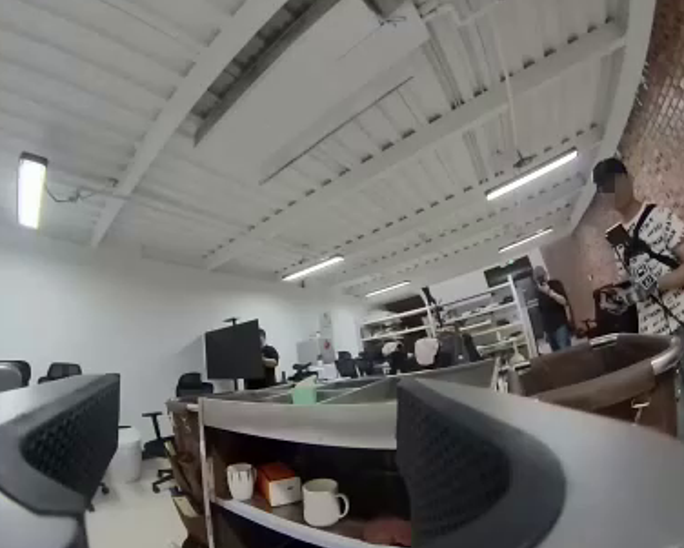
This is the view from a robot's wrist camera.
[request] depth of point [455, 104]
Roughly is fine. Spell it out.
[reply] Two hundred thirty-two centimetres.
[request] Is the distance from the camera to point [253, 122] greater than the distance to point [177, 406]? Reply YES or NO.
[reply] YES.
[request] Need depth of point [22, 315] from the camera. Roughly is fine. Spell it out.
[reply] One hundred seventy-nine centimetres.
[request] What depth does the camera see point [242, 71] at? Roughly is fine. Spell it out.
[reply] One hundred forty-five centimetres.
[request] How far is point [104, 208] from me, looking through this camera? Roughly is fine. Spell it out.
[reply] Two hundred nineteen centimetres.
